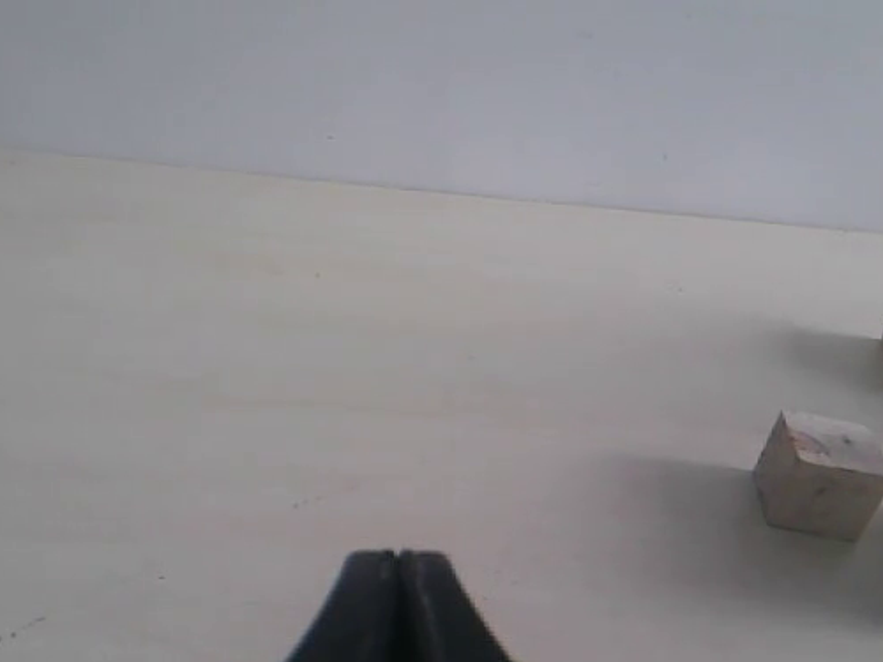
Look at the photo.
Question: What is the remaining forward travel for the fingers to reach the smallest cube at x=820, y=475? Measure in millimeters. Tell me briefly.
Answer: 241 millimetres.

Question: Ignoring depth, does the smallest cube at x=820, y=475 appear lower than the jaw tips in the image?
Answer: No.

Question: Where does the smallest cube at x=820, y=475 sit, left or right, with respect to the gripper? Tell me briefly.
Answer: Should be right.

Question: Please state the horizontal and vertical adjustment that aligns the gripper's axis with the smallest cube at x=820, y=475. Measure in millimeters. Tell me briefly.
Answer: Move 182 millimetres right and 98 millimetres down.

